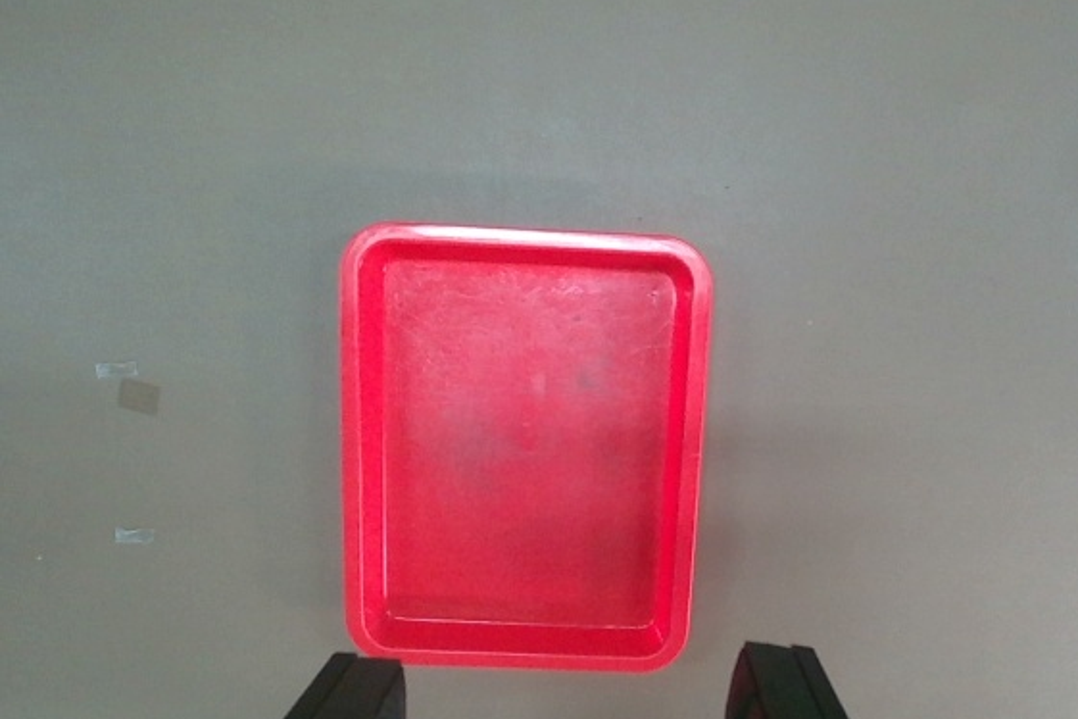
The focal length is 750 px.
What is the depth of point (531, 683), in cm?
61.3
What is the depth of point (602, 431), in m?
0.577
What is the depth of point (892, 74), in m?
0.537
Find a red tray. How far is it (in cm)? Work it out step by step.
Position in the image: (527, 368)
Edges: (506, 665), (528, 231)
Size in the image = √((528 - 506)² + (665 - 231)²) = 435 px
Real size ≈ 33.1 cm
Distance = focal length · real size / size in the image = 750 · 33.1 / 435 = 57.1 cm
